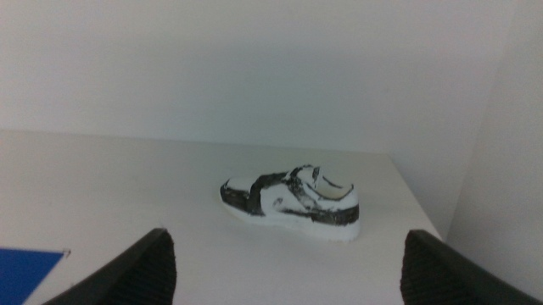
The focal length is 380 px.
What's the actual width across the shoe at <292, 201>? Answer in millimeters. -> Maybe 75 millimeters.
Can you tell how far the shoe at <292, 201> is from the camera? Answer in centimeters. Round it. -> Roughly 42 centimeters from the viewpoint.
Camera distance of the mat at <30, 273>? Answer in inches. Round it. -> Estimated at 14 inches.
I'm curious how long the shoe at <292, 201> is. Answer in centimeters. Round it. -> About 16 centimeters.
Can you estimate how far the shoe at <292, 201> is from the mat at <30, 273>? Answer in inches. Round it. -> Somewhere around 10 inches.
